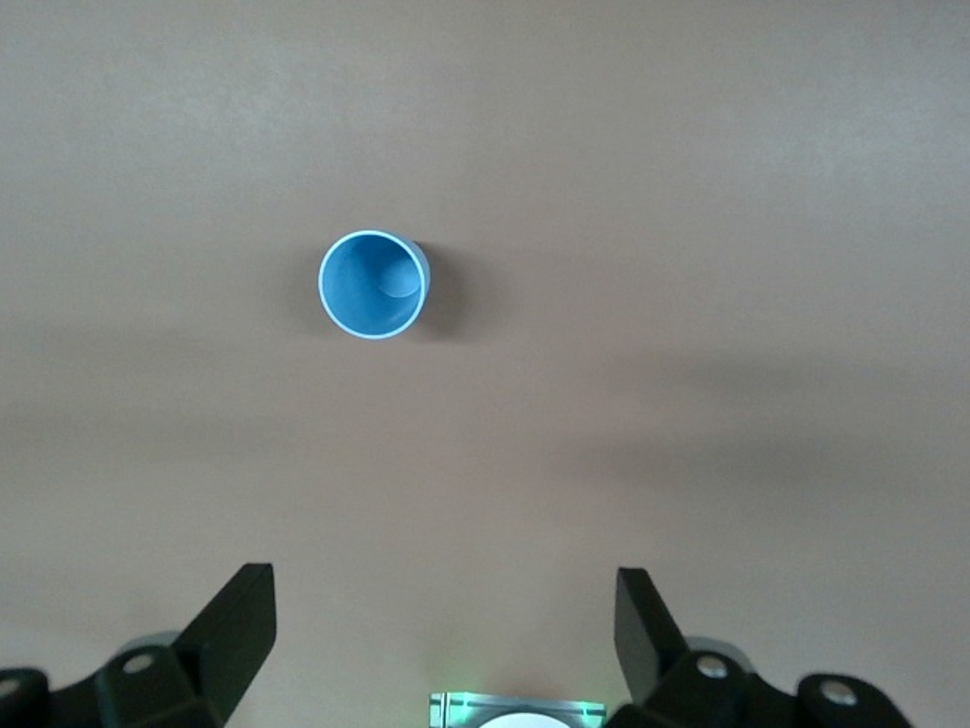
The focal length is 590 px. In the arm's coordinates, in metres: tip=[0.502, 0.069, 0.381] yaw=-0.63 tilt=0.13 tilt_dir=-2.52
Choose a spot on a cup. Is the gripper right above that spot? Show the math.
Cup: at (373, 285)
Going straight down, the gripper lands at: (490, 330)
Error right in the image ~ -0.103 m
Error up in the image ~ 0.043 m
Image right, in the arm's axes = (cos(yaw), sin(yaw)) = (cos(-0.63), sin(-0.63)) = (0.808, -0.589)
Image up, in the arm's axes = (-sin(yaw), cos(yaw)) = (0.589, 0.808)
Move = error right * image right + error up * image up = -0.103 * (0.808, -0.589) + 0.043 * (0.589, 0.808) = (-0.058, 0.095) m
Target = tip + move = (0.502, 0.069) + (-0.058, 0.095) = (0.444, 0.164) m
Length of the move = sqrt((-0.058)**2 + 0.095**2) = 0.111 m
Lined up (within 0.02 m)? 0.111 >= 0.02, so no
